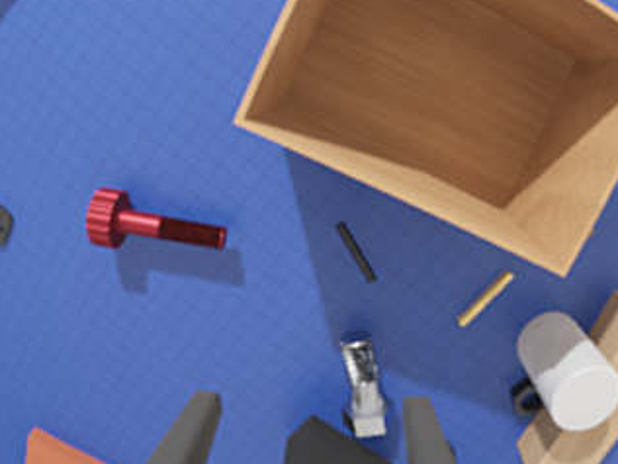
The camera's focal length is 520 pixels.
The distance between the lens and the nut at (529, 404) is 0.267 metres.
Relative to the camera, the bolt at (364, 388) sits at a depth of 0.252 metres.
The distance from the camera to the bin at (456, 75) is 0.222 metres.
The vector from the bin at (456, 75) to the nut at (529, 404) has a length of 0.185 metres.
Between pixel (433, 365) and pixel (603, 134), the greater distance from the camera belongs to pixel (433, 365).
